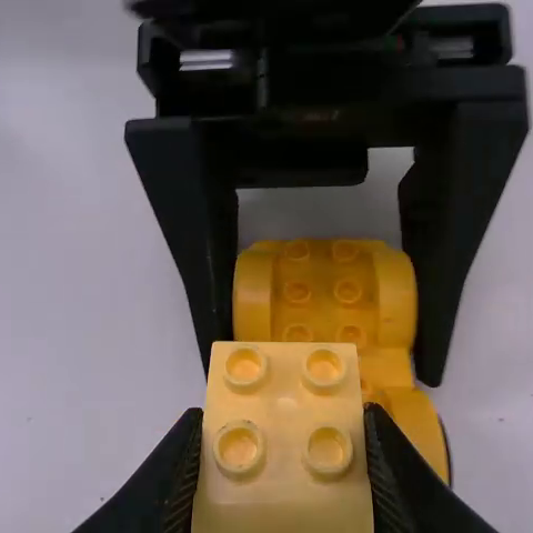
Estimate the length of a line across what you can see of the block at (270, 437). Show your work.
Real size ~ 3.1 cm
Edges: (202, 437), (363, 437)
Size in pixels = 363 - 202 = 161 px
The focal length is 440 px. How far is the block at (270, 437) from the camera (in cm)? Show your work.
Distance = focal length * real size / size in pixels = 440 * 3.1 / 161 = 8.5 cm
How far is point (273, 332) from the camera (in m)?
0.13
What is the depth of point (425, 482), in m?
0.06
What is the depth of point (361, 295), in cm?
13.3
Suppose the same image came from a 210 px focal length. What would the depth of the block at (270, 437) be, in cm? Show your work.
Distance = focal length * real size / size in pixels = 210 * 3.1 / 161 = 4.0 cm
